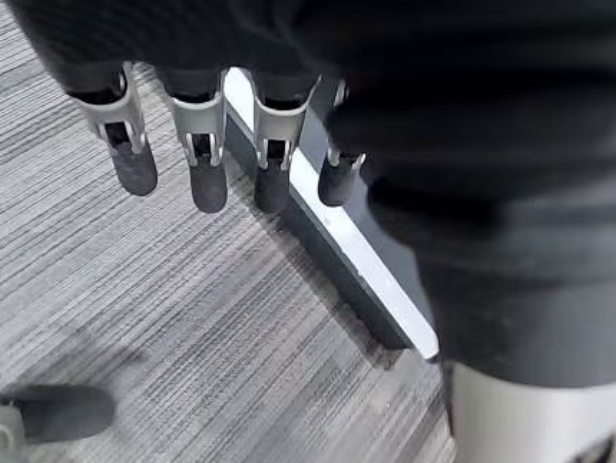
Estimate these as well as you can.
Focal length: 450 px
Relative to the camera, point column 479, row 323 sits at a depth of 7 centimeters.
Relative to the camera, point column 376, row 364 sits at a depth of 66 centimeters.
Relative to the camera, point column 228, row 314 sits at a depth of 57 centimeters.
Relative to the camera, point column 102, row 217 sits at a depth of 53 centimeters.
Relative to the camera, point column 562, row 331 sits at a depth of 6 centimeters.
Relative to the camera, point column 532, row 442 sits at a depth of 7 centimeters.
